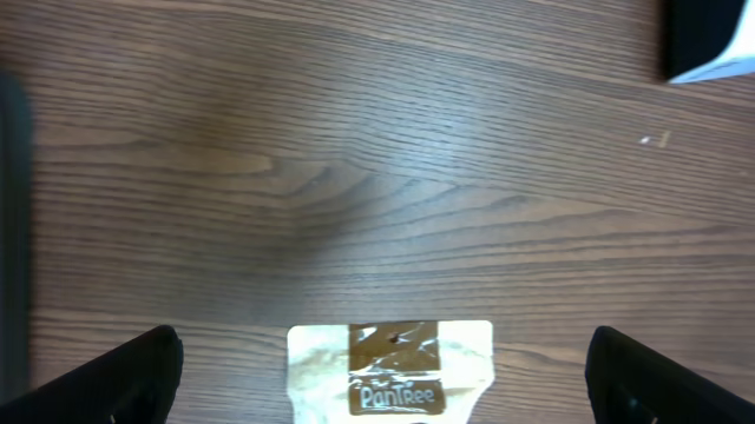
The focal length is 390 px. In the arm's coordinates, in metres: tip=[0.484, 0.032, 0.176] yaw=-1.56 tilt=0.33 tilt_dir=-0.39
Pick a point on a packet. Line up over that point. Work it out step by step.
Packet: at (386, 372)
Spot straight below the gripper: (342, 221)
Offset right in the image: about 0.031 m
Offset up in the image: about -0.111 m
Image right, in the arm's axes = (cos(yaw), sin(yaw)) = (cos(-1.56), sin(-1.56)) = (0.011, -1.000)
Image up, in the arm's axes = (-sin(yaw), cos(yaw)) = (1.000, 0.011)
Move = offset right * image right + offset up * image up = 0.031 * (0.011, -1.000) + (-0.111) * (1.000, 0.011) = (-0.111, -0.032) m
Target = tip + move = (0.484, 0.032) + (-0.111, -0.032) = (0.373, 0.000) m
Distance to move = sqrt((-0.111)^2 + (-0.032)^2) = 0.116 m
Lined up already (within 0.02 m)? 0.116 >= 0.02, so no
